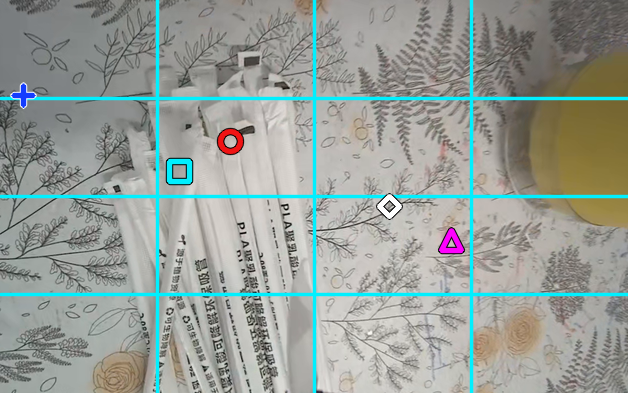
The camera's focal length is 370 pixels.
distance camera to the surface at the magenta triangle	10.9 inches
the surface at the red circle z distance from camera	8.1 inches
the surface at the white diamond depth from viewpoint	10.1 inches
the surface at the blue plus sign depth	7.1 inches
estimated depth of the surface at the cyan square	7.7 inches
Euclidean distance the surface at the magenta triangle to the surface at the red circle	6.9 inches
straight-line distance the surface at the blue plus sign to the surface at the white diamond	8.5 inches
